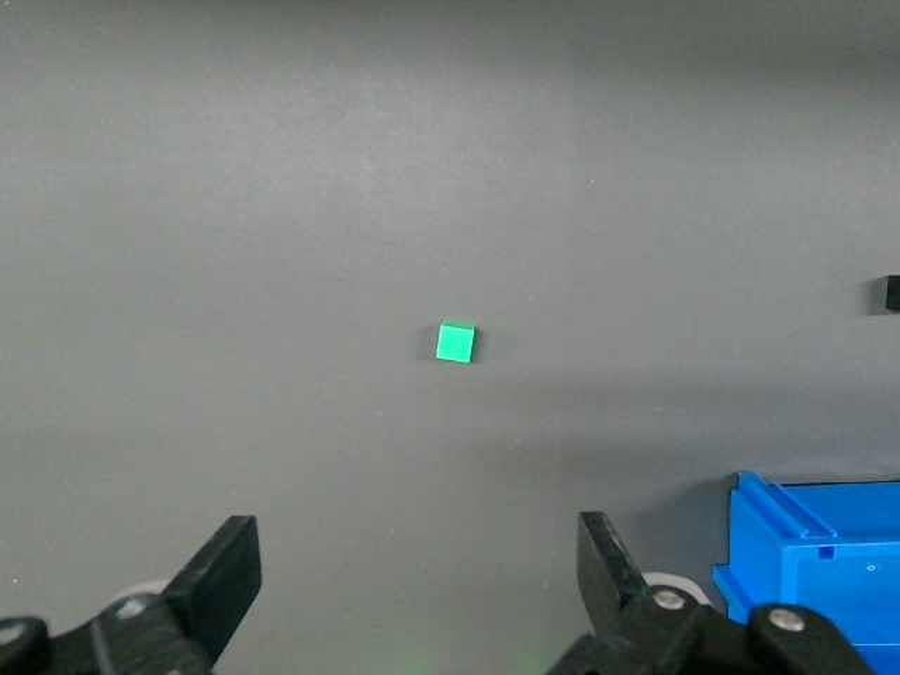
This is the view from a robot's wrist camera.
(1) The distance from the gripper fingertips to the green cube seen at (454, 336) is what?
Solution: 409 mm.
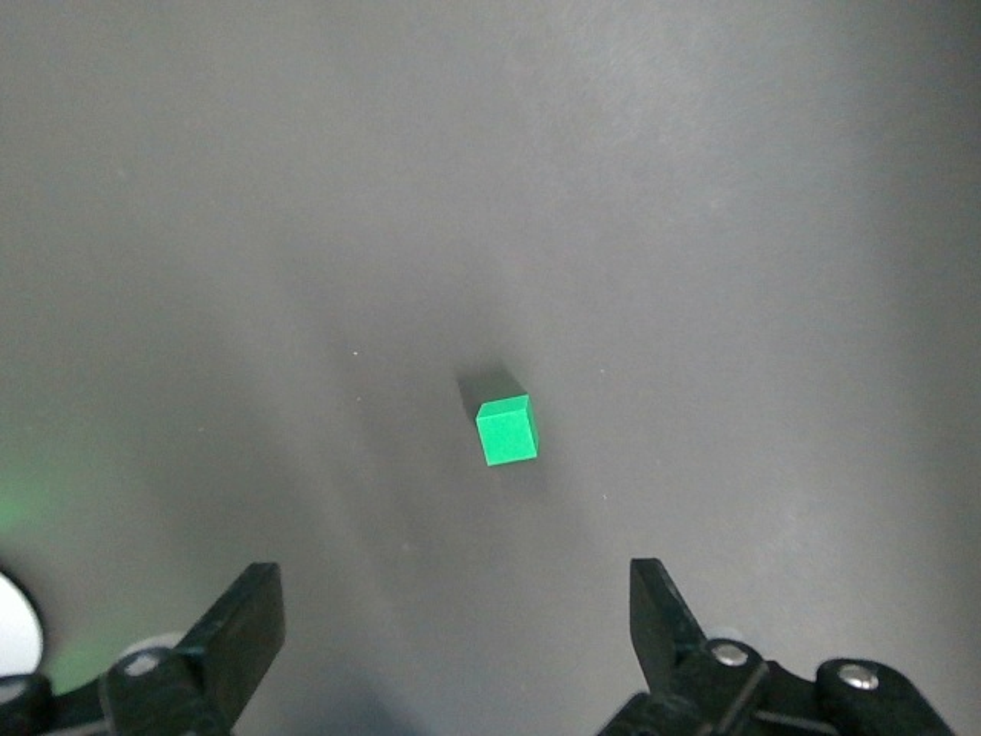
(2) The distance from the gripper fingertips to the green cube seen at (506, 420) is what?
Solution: 243 mm.
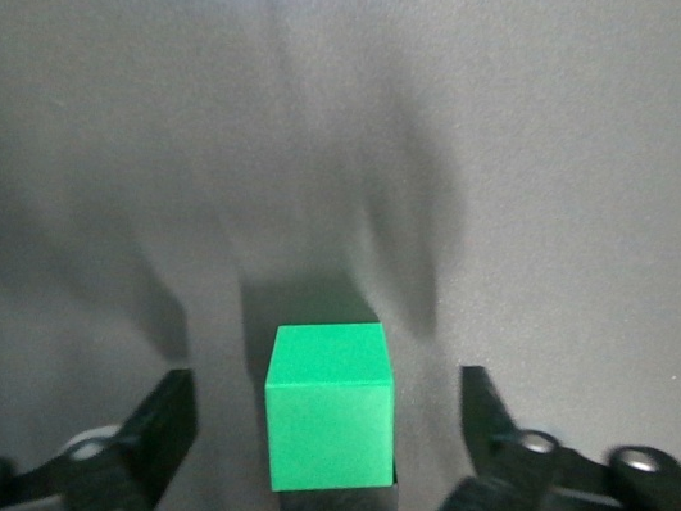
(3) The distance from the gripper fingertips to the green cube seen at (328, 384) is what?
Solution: 37 mm.
